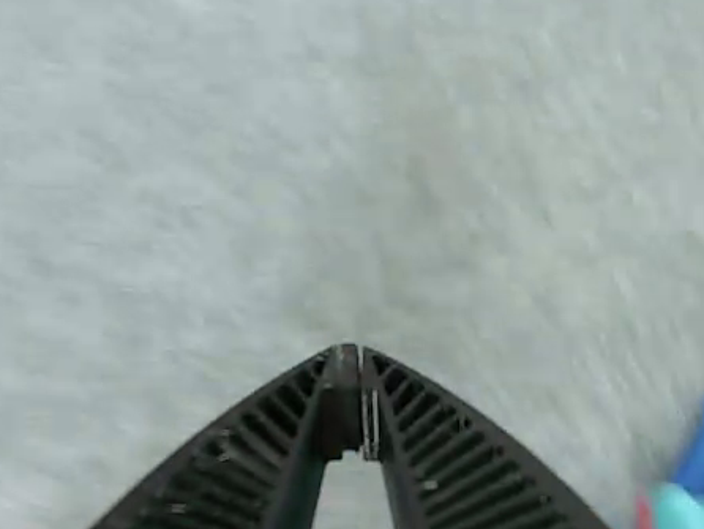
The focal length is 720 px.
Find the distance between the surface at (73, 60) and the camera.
351 mm
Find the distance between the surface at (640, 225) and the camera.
387 mm
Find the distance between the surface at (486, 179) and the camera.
376 mm
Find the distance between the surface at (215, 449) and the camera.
102 mm
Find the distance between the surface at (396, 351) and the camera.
335 mm
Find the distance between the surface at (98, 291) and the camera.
318 mm
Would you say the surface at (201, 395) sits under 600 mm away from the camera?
Yes
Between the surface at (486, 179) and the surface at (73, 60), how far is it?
213 mm
